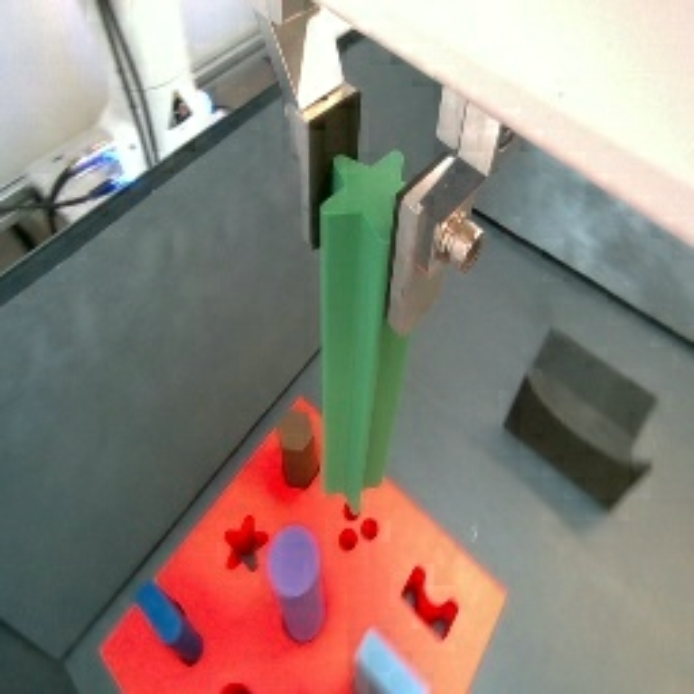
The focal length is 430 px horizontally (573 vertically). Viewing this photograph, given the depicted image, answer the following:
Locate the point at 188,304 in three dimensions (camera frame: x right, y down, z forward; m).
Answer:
(-0.152, -0.034, 0.430)

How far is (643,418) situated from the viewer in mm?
452

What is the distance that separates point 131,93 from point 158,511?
375 mm

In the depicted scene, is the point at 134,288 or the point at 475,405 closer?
the point at 134,288

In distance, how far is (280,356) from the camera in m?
0.487

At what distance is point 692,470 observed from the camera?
1.469ft

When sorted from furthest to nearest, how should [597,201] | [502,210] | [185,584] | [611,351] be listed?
[502,210]
[597,201]
[611,351]
[185,584]

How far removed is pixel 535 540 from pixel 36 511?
0.454 metres

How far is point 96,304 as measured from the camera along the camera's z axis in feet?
1.255

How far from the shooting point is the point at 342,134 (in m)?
0.137

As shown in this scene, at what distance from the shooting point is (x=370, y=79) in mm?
560

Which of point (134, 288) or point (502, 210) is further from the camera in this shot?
point (502, 210)

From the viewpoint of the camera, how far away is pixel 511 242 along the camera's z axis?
616mm

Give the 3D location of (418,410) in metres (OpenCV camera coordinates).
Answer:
(0.091, 0.052, 0.485)

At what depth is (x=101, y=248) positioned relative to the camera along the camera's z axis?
0.385m

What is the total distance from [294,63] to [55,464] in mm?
363

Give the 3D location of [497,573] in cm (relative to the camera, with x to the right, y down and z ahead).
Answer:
(15.1, 15.9, 40.0)

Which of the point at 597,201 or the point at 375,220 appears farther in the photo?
the point at 597,201

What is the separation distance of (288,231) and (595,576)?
41.2cm

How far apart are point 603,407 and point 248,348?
398 millimetres

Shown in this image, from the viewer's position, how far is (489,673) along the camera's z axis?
1.187 feet

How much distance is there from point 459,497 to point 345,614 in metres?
0.160

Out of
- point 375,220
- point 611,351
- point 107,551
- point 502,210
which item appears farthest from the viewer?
point 502,210
